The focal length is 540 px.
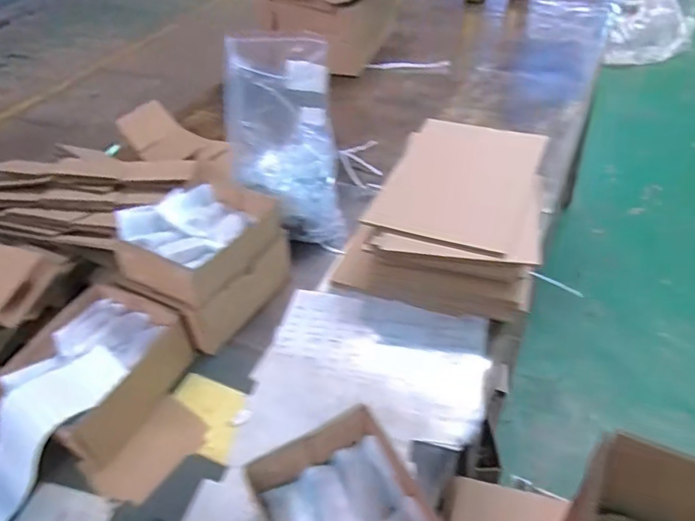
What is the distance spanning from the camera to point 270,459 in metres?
0.552

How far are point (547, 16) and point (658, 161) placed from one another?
3.405 ft

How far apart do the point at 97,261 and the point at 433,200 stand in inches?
19.47

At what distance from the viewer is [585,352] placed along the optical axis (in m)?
1.653

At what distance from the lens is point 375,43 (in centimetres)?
137.0

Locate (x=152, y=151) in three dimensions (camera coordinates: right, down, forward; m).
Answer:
(-0.369, -0.206, 1.025)

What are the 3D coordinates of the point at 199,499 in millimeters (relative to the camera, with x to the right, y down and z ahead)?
(-168, 271, 615)

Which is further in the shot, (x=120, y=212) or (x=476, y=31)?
(x=476, y=31)

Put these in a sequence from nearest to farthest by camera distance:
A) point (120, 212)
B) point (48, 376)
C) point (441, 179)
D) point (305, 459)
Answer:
point (305, 459) < point (48, 376) < point (120, 212) < point (441, 179)

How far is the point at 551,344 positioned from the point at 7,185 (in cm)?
151.2

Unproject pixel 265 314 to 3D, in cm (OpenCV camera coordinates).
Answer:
(-12.4, 8.2, 82.0)

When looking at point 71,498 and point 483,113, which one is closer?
point 71,498

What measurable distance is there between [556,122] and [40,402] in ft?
3.451

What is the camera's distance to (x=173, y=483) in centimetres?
63.2

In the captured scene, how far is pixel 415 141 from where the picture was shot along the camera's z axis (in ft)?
3.020

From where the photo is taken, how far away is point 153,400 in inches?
26.84

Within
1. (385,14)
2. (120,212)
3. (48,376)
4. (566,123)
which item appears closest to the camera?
(48,376)

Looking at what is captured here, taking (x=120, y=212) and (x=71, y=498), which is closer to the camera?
(x=71, y=498)

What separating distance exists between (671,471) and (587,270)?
137.7 cm

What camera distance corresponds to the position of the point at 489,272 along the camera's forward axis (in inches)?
29.10

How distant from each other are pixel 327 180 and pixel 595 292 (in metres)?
1.302

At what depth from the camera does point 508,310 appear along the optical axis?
2.470ft

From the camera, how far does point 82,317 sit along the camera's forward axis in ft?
2.380
